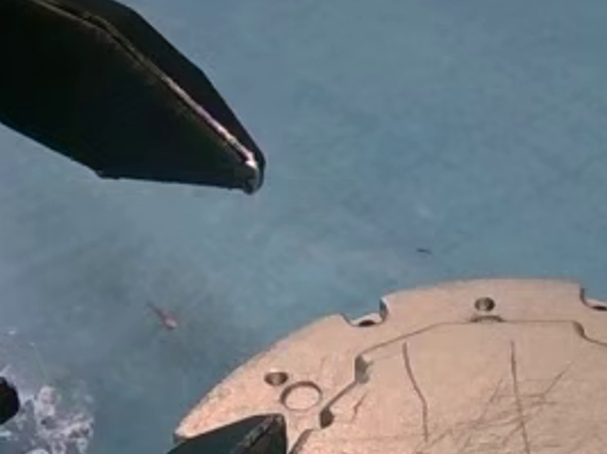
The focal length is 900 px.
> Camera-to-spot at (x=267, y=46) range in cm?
28.5 cm.
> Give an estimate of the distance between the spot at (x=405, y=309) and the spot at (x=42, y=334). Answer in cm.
9.9 cm.
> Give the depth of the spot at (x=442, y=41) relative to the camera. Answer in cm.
27.0 cm.
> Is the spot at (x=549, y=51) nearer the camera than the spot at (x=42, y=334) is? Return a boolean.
False
